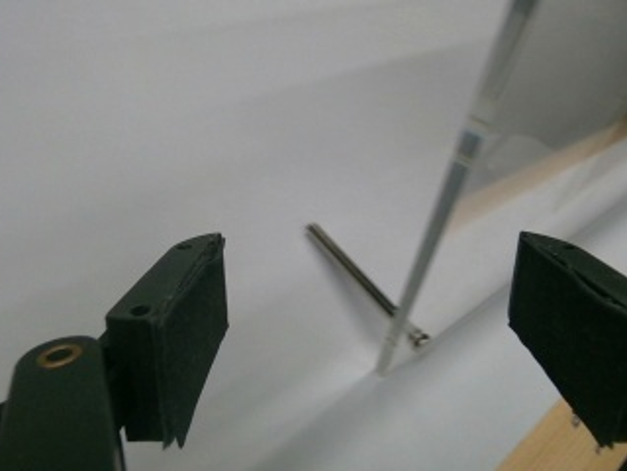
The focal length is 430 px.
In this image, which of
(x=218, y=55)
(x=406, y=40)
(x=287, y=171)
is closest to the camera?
(x=287, y=171)

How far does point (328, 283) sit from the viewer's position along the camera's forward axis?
0.18 meters

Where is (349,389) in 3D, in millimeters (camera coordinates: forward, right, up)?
(152, 13, -55)

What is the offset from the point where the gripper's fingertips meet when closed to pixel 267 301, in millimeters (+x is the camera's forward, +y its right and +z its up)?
(53, -30, -18)

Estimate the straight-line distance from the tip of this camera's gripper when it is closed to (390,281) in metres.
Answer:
0.07

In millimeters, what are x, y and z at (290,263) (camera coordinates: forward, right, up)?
(178, -9, -12)

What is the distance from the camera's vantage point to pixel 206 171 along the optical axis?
0.647 ft

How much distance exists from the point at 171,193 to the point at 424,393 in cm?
13.2

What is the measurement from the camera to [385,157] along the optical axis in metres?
0.23

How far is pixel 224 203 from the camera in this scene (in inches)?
7.42

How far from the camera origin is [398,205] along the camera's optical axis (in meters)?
0.21

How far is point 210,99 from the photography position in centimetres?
22.6

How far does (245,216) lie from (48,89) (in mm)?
118

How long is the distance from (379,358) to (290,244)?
59mm

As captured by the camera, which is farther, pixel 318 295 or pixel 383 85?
pixel 383 85

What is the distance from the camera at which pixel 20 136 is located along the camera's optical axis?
0.19 metres

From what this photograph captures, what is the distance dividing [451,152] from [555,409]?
140 millimetres

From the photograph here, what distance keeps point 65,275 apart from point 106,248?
0.67 inches

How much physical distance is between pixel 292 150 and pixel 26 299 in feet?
0.42

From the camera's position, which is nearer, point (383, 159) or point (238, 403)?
point (238, 403)

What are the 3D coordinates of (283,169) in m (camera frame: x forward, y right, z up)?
(0.207, -0.015, 0.032)

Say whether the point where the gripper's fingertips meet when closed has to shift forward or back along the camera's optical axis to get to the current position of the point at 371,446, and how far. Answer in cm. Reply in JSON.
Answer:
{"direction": "forward", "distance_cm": 2.9}

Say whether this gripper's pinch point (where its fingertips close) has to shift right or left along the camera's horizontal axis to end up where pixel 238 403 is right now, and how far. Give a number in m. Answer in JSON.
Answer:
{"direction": "left", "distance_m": 0.037}

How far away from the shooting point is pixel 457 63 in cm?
29.9

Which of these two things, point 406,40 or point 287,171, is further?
point 406,40

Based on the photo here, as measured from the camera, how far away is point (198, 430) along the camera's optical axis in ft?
0.44

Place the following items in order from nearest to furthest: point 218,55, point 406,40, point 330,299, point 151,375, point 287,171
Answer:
point 151,375
point 330,299
point 287,171
point 218,55
point 406,40
